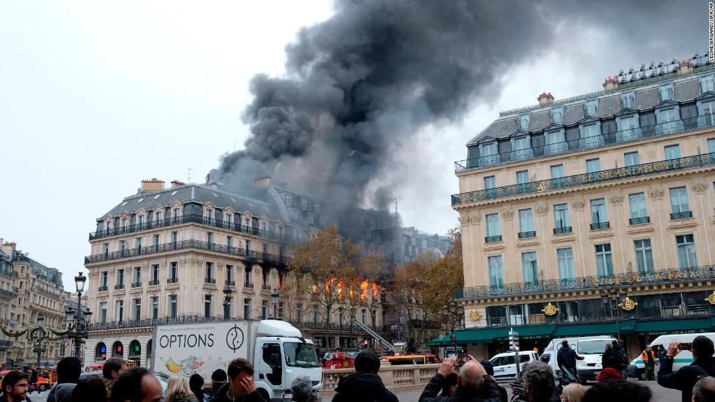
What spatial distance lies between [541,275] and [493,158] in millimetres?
8280

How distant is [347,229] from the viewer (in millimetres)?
63812

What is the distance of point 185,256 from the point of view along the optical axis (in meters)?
52.0

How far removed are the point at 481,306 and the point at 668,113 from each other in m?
15.9

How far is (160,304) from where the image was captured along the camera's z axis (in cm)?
5209

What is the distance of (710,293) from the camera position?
33.7m

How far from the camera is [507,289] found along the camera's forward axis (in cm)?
3891

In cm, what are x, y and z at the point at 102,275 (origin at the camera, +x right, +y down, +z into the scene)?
(-2273, 660, 5700)

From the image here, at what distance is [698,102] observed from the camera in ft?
119

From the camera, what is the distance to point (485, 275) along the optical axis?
131 ft

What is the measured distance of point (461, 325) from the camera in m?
56.2

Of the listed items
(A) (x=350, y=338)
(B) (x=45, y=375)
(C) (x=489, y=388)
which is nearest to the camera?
(C) (x=489, y=388)

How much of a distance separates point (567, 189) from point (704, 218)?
7.42 m

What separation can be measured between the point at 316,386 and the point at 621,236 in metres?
23.9

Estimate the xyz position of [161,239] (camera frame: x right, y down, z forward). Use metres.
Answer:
(-16.55, 3.29, 54.03)

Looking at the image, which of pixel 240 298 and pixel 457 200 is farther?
pixel 240 298

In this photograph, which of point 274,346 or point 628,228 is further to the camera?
point 628,228

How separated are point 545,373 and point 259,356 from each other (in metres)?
16.2

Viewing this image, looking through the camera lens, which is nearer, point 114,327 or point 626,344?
point 626,344

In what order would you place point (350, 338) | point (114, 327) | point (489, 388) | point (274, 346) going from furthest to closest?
1. point (350, 338)
2. point (114, 327)
3. point (274, 346)
4. point (489, 388)

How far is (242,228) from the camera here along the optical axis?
56969 millimetres

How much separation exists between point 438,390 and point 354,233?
59.0 meters

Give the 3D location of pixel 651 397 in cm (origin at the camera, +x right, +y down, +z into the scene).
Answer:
(122, 82, 266)
